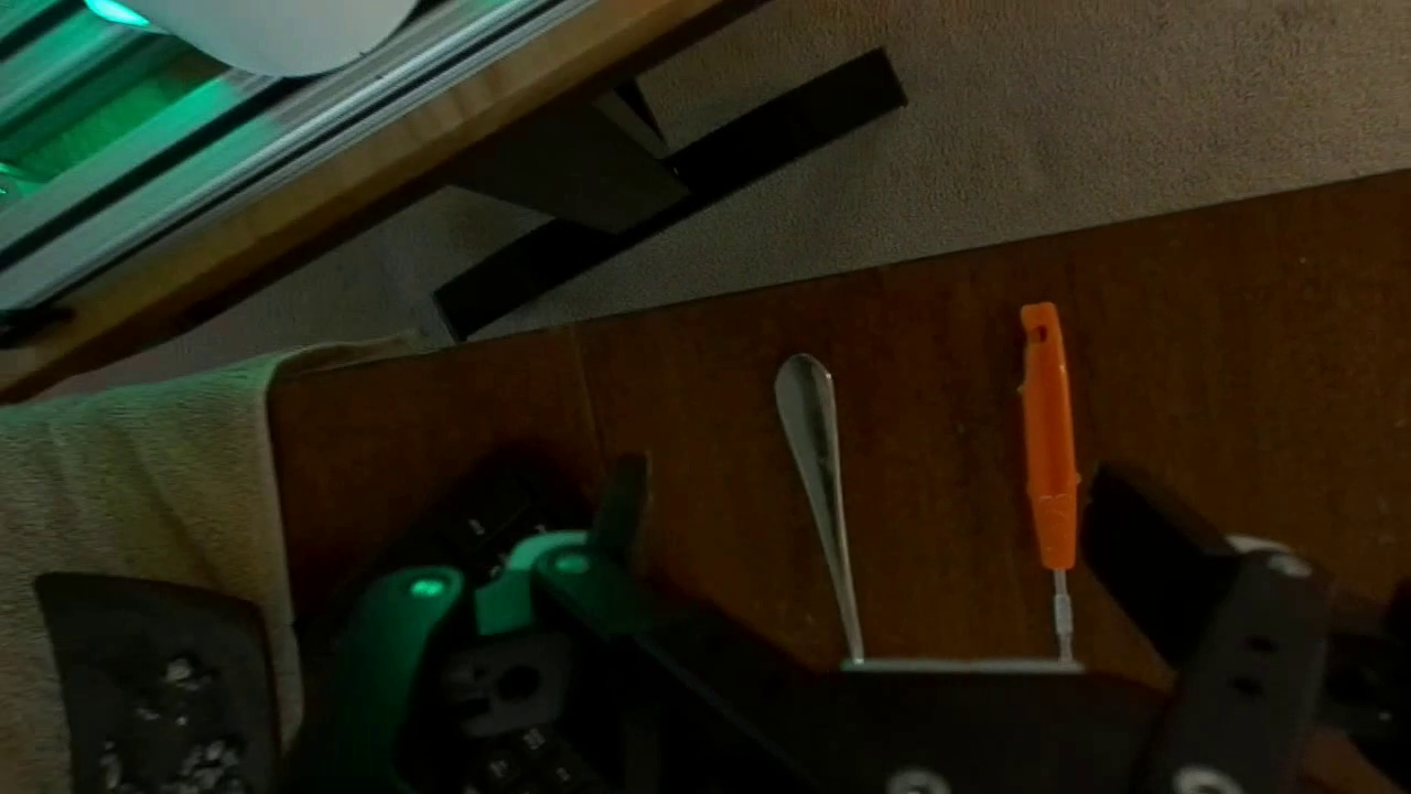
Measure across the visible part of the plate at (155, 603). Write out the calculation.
Physical size ≈ 9.6 cm
Opposite edges: (61, 683), (273, 683)
Apparent size = 273 - 61 = 212 px
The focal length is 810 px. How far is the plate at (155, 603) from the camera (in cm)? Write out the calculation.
Depth = focal length × physical size / apparent size = 810 × 9.6 / 212 = 36.7 cm
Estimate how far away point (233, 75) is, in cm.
34.6
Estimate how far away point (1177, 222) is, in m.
0.31
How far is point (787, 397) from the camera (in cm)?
33.5
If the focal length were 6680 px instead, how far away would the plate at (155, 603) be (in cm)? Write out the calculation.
Depth = focal length × physical size / apparent size = 6680 × 9.6 / 212 = 302.5 cm
